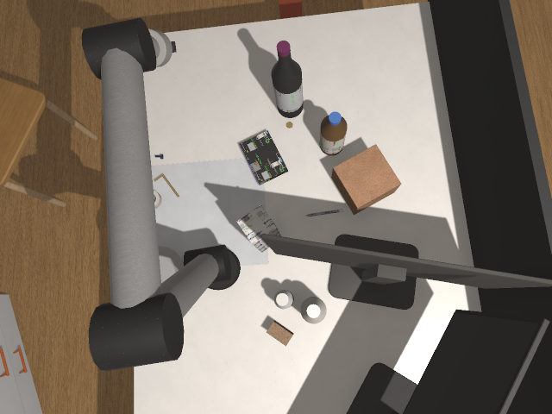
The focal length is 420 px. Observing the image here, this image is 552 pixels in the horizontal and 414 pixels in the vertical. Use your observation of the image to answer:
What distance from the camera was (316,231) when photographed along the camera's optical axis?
3.756 feet

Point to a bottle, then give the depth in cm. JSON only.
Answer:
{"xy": [333, 134], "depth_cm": 104.6}

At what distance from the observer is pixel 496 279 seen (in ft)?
2.48

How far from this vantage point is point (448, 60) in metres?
1.14

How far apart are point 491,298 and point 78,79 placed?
2232 mm

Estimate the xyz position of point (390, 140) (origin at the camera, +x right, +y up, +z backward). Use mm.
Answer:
(320, 187, -1180)

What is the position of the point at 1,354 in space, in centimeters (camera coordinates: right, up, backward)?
(-114.6, -61.3, -175.9)

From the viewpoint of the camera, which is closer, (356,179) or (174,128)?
(356,179)

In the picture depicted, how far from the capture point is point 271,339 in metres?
1.10

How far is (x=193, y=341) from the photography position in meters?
1.11

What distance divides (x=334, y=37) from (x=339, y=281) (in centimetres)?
71.8

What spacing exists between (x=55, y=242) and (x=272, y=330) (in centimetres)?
152.6

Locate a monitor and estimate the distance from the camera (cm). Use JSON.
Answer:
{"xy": [388, 268], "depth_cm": 83.7}

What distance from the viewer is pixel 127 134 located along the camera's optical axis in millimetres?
632

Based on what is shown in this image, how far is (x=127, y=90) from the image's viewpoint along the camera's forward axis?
2.176 ft

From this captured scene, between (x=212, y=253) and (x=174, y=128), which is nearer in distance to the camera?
(x=212, y=253)

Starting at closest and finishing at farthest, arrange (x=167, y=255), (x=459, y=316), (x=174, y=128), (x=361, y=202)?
(x=459, y=316)
(x=361, y=202)
(x=167, y=255)
(x=174, y=128)

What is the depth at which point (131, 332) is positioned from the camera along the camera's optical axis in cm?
51.8

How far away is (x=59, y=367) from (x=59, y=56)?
1.64m
